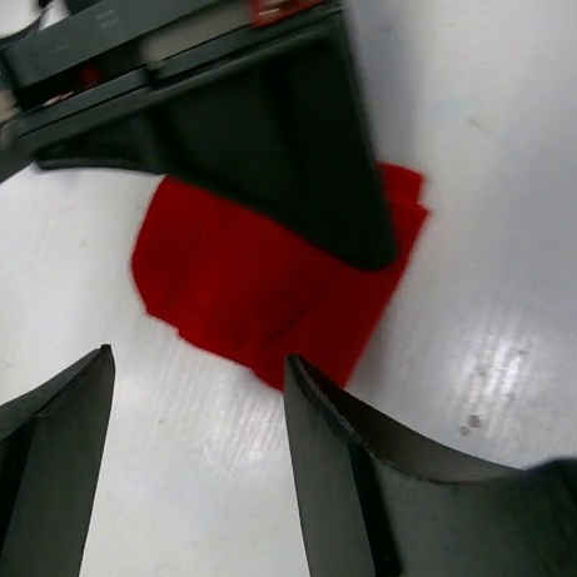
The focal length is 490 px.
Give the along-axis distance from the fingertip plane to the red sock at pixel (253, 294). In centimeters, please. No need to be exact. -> 5
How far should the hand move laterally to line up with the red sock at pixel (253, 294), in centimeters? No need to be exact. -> right by 2
